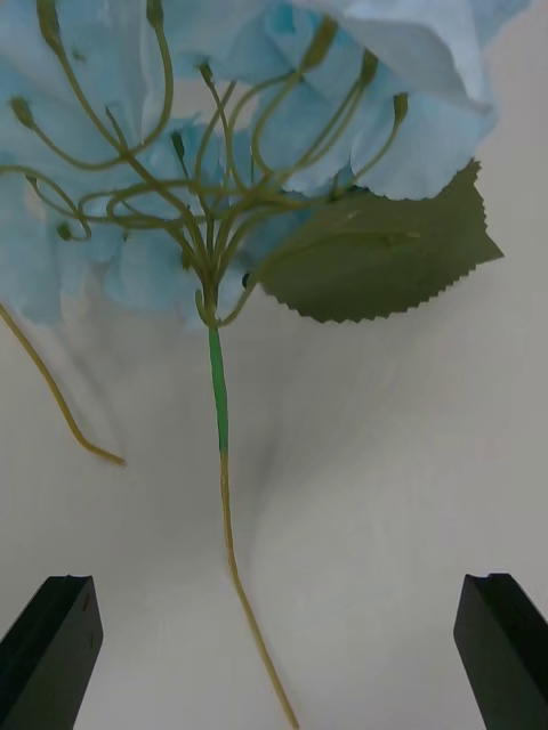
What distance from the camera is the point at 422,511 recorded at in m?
0.19

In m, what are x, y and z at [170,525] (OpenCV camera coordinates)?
(-0.042, 0.069, 0.194)

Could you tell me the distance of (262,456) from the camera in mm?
192

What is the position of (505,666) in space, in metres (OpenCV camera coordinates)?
(0.046, 0.059, 0.086)

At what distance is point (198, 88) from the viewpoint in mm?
195

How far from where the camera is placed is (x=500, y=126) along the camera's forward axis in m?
0.19

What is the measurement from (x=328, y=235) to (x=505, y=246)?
0.247 ft

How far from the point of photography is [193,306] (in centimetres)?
19.5

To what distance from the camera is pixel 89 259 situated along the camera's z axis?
19.6 cm

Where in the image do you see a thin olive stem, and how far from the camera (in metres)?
[222,456], 0.193 metres

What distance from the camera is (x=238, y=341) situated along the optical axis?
0.19 meters

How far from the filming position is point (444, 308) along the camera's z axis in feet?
0.62

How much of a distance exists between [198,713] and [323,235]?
0.21 metres

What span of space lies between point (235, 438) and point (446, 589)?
10.9 cm

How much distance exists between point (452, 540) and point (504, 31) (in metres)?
0.22

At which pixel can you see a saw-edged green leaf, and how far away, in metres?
(377, 257), 0.189 metres
